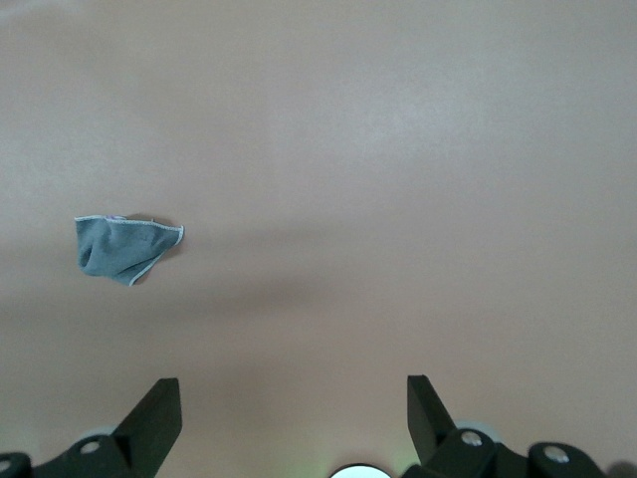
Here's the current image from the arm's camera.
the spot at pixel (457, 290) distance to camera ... 25 inches
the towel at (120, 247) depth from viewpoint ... 24 inches
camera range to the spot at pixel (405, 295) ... 26 inches
